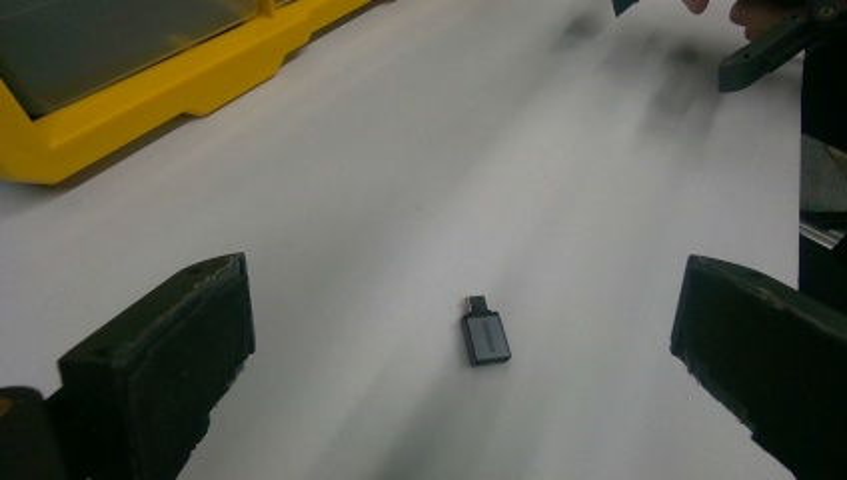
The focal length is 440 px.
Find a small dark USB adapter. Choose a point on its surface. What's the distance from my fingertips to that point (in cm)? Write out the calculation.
Where the fingertips would meet: at (460, 269), depth ≈ 11.4 cm
Small dark USB adapter: at (486, 343), depth ≈ 16.0 cm
Ahead = object depth − fingertip depth = 16.0 − 11.4 = 4.6 cm
Right of the fingertips ≈ 1.4 cm
Down from the fingertips ≈ 3.0 cm
Total distance = √(ahead² + right² + down²) = √(4.6² + 1.4² + 3.0²) = 5.7 cm
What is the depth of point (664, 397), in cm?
16.6
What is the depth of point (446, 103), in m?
0.254
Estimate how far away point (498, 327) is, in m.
0.165
